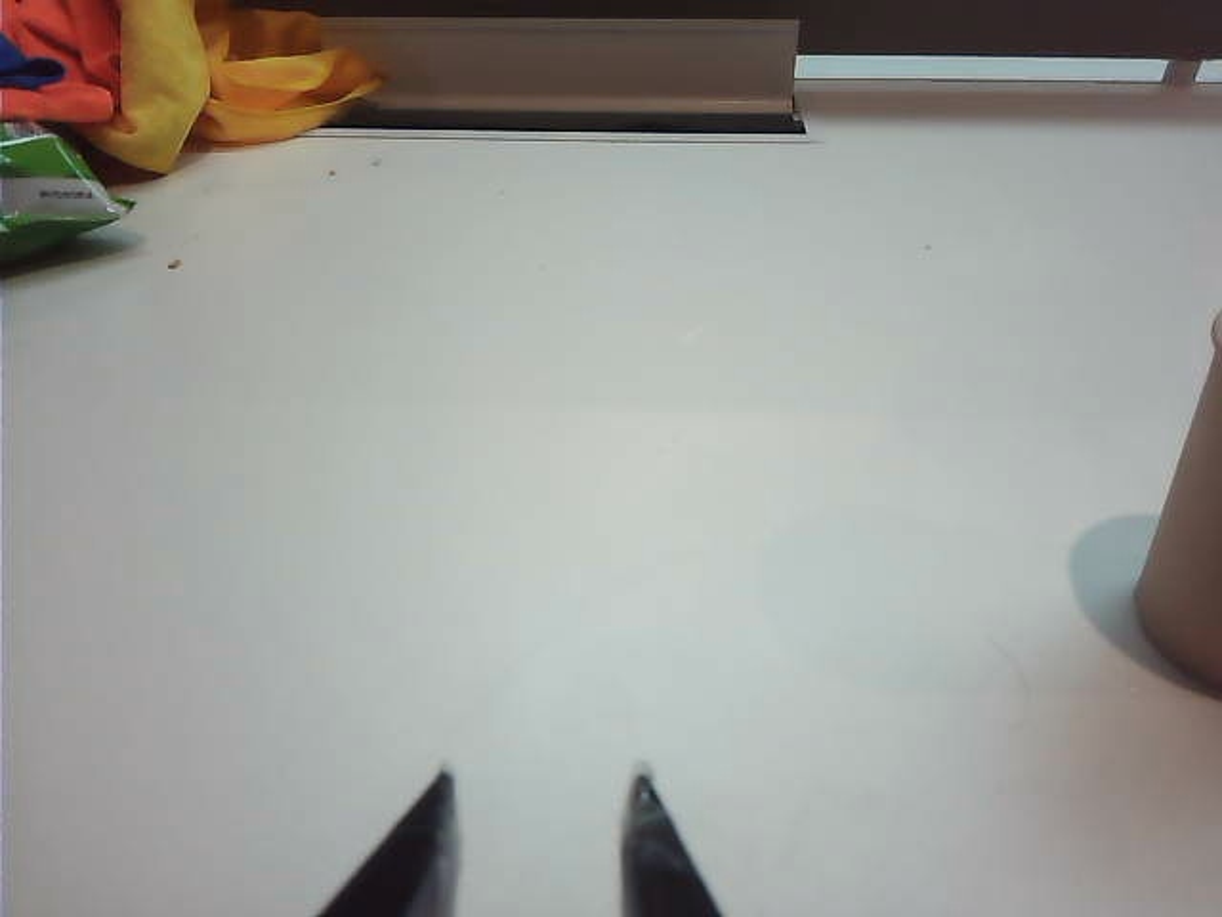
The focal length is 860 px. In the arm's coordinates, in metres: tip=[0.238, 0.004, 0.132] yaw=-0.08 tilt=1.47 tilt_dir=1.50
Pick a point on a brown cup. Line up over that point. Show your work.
Brown cup: pixel (1180, 577)
Where the gripper would land: below the picture
Error right in the picture ~ 0.158 m
Error up in the picture ~ 0.127 m
Picture right, in the arm's axes = (cos(yaw), sin(yaw)) = (cos(-0.08), sin(-0.08)) = (0.997, -0.080)
Picture up, in the arm's axes = (-sin(yaw), cos(yaw)) = (0.080, 0.997)
Move = error right * picture right + error up * picture up = 0.158 * (0.997, -0.080) + 0.127 * (0.080, 0.997) = (0.168, 0.114) m
New position = tip + move = (0.238, 0.004) + (0.168, 0.114) = (0.406, 0.118) m
Distance to move = sqrt(0.168**2 + 0.114**2) = 0.203 m
Lined up to begin with (within 0.02 m)? 0.203 >= 0.02, so no
